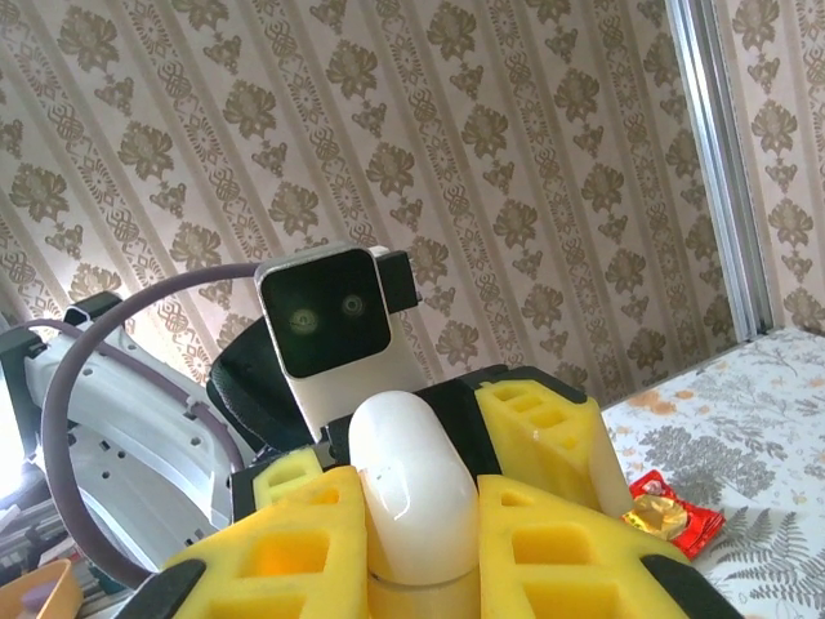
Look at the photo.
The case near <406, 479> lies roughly 1.5 cm from the fingertips.
